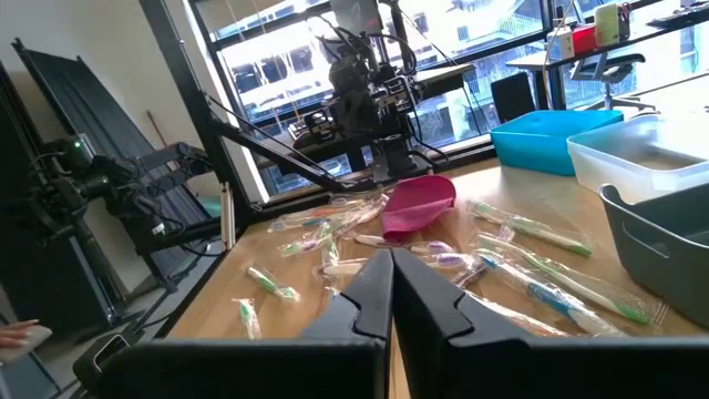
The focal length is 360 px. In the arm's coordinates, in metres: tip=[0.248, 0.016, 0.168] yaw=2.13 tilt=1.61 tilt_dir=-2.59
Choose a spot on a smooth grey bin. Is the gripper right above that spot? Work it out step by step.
Smooth grey bin: at (650, 238)
Going straight down, the gripper lands: below the picture
Gap right in the picture ~ 0.176 m
Gap up in the picture ~ 0.148 m
Picture right, in the arm's axes = (cos(yaw), sin(yaw)) = (cos(2.13), sin(2.13)) = (-0.531, 0.848)
Picture up, in the arm's axes = (-sin(yaw), cos(yaw)) = (-0.848, -0.531)
Move = gap right * picture right + gap up * picture up = 0.176 * (-0.531, 0.848) + 0.148 * (-0.848, -0.531) = (-0.219, 0.071) m
Target = tip + move = (0.248, 0.016) + (-0.219, 0.071) = (0.029, 0.087) m
Distance to move = sqrt((-0.219)**2 + 0.071**2) = 0.230 m
Lined up (within 0.02 m)? 0.230 >= 0.02, so no
